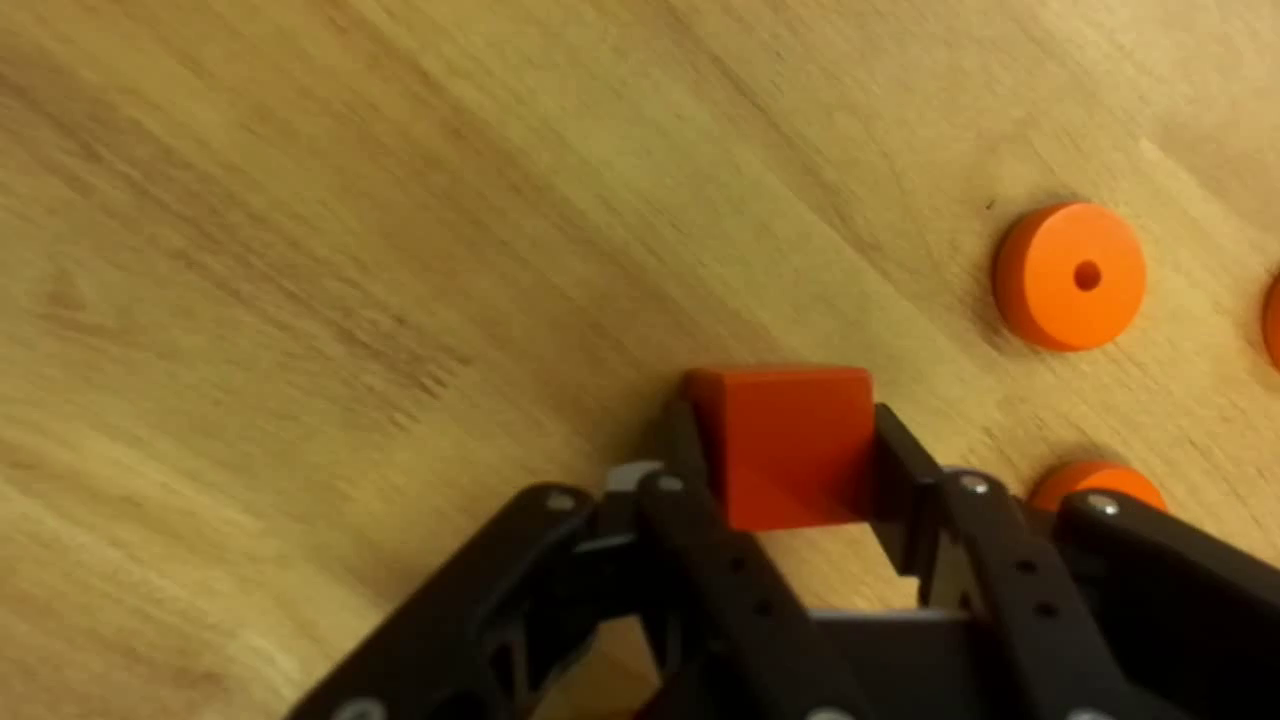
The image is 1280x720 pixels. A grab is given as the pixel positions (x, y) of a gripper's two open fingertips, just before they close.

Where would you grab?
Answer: [[1055, 160], [1063, 391]]

